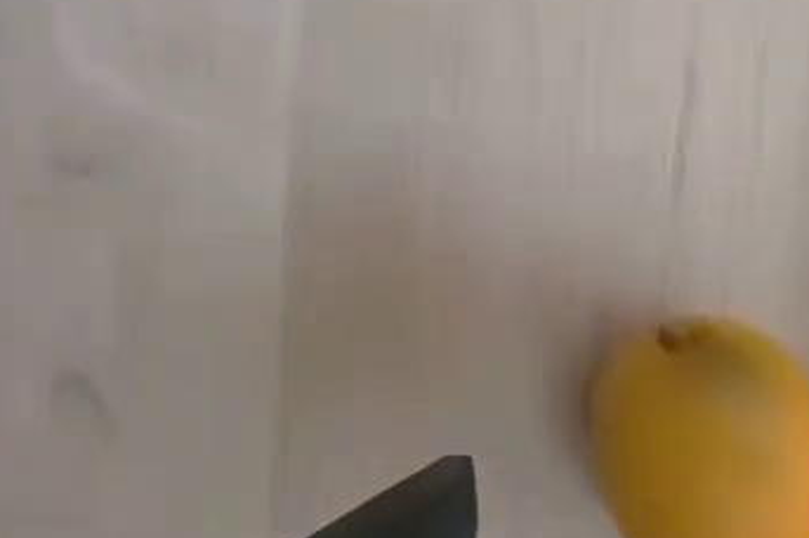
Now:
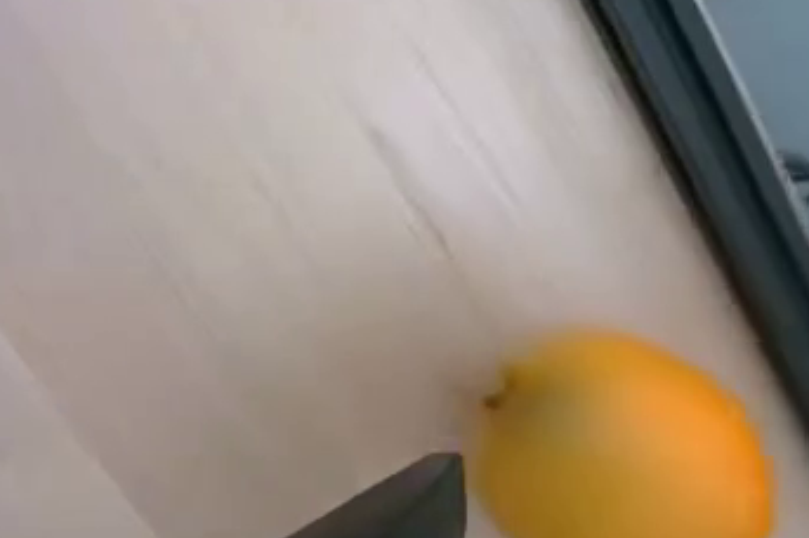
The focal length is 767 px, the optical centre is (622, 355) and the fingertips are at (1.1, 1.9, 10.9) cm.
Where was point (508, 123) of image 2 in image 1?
[786, 131]
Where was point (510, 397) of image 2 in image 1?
[689, 347]
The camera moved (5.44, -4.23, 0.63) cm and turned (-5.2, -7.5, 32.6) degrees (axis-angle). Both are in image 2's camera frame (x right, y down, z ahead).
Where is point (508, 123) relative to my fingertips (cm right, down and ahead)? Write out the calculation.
In image 1: (786, 131)
Lens distortion: small
Without the rotation = (786, 131) rotated by (5.2, 7.5, -32.6) degrees = (718, -36)
Parallax in x = 718 - 508 = 210 px
Pixels from centre = 718 - 622 = 96 px
Depth = (focal length × move right - pixels from centre × move ahead) / parallax = (767 × 5.44 - 96 × 0.63) / 210 = (4172.48 - 60.48) / 210 = 4112 / 210 = 19.6 cm
Right of the camera = (x - centre x) × depth / focal length = (508 - 622) × 19.6 / 767 = -2.9 cm
Down from the camera = (y - centre y) × depth / focal length = (123 - 355) × 19.6 / 767 = -5.9 cm
From the fingertips = (right, down, depth) - fingertips = (-2.9, -5.9, 19.6) - (1.1, 1.9, 10.9) = (-4.0, -7.8, 8.7) cm
Would closing now pinch that exact spot? no
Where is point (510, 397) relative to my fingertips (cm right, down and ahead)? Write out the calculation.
In image 1: (689, 347)
Lens distortion: small
Without the rotation = (689, 347) rotated by (5.2, 7.5, -32.6) degrees = (752, 216)
Parallax in x = 752 - 510 = 242 px
Pixels from centre = 752 - 622 = 130 px
Depth = (focal length × move right - pixels from centre × move ahead) / parallax = (767 × 5.44 - 130 × 0.63) / 242 = (4172.48 - 81.9) / 242 = 4090.58 / 242 = 16.9 cm
Right of the camera = (x - centre x) × depth / focal length = (510 - 622) × 16.9 / 767 = -2.5 cm
Down from the camera = (y - centre y) × depth / focal length = (397 - 355) × 16.9 / 767 = 0.9 cm
From the fingertips = (right, down, depth) - fingertips = (-2.5, 0.9, 16.9) - (1.1, 1.9, 10.9) = (-3.6, -1.0, 6.0) cm
Would closing now pinch that exact spot? no
